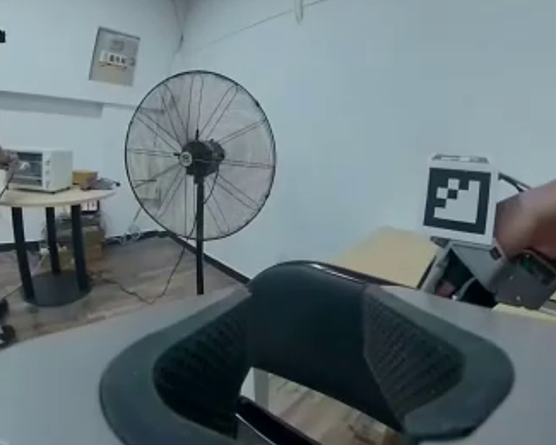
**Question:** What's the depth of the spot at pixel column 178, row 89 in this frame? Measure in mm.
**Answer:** 1070 millimetres

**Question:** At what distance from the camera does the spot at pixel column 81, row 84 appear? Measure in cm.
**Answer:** 204.4 centimetres

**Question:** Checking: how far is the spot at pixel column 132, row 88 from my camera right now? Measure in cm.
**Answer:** 242.6 centimetres

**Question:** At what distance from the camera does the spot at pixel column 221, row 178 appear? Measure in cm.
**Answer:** 125.0 centimetres

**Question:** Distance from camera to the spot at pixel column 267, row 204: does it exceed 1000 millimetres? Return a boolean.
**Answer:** true

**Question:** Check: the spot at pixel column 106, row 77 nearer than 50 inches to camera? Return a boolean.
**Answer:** false

